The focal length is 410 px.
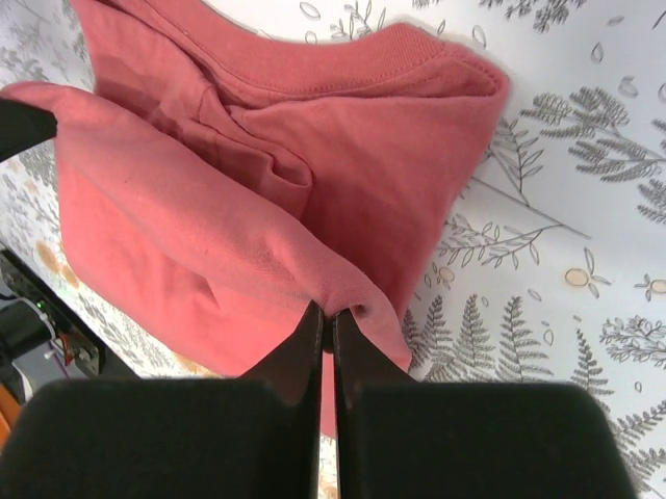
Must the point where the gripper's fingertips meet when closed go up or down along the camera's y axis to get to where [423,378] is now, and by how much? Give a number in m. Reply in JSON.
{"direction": "down", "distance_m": 0.054}

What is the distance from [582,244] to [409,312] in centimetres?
9.1

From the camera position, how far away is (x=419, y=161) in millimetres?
173

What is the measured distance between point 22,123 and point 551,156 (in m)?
0.266

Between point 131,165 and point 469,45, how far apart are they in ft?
0.528

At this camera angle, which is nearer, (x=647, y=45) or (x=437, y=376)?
(x=647, y=45)

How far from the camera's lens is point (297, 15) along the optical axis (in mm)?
184

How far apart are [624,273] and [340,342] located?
129 millimetres

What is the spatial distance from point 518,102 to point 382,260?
0.089 m

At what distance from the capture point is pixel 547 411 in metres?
0.032

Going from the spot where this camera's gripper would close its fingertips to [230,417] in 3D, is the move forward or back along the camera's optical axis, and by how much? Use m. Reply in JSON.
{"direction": "back", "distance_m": 0.117}

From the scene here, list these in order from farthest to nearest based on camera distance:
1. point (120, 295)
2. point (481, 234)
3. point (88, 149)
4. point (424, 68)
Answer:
point (120, 295) > point (88, 149) > point (481, 234) > point (424, 68)

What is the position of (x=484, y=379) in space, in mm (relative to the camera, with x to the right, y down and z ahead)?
(80, 67, 216)

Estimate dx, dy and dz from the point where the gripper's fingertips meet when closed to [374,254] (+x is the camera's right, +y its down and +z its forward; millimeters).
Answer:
(21, -19, 51)

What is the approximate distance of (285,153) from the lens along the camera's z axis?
0.667ft

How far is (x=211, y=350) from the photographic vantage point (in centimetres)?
24.3

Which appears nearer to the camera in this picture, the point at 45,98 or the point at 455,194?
the point at 455,194

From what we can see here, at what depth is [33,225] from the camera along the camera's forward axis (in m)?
0.434

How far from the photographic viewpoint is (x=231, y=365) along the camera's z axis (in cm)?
23.9

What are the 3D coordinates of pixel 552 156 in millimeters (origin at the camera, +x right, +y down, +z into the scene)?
(84, -38, 156)

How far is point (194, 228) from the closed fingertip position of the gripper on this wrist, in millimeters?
66

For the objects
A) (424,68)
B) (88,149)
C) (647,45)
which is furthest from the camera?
(88,149)

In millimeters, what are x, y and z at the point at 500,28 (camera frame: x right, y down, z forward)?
(61, -82, 147)

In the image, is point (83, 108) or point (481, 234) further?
point (83, 108)

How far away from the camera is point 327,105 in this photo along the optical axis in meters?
0.182

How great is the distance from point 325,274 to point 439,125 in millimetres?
79

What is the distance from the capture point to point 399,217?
18.8 cm
